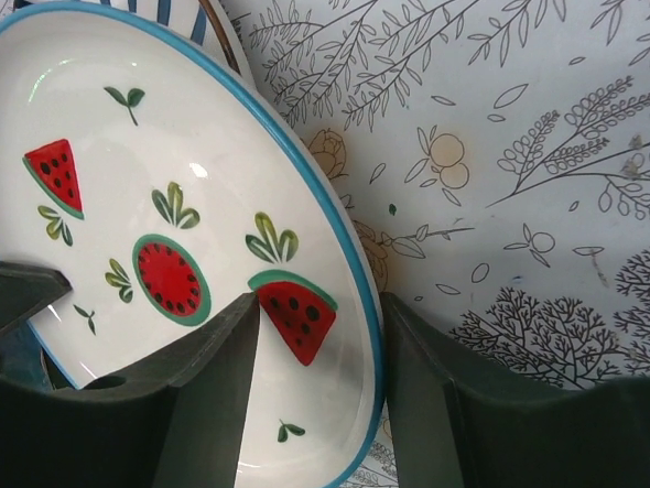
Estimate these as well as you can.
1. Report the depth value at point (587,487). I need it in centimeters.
Around 3.8 centimeters.
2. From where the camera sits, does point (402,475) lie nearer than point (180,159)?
Yes.
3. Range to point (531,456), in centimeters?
Point (531,456) sits about 4.8 centimeters away.
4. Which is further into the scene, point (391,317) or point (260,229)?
Point (260,229) is farther.
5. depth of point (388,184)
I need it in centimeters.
14.0 centimeters.
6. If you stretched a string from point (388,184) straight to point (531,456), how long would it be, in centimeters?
About 10.2 centimeters apart.
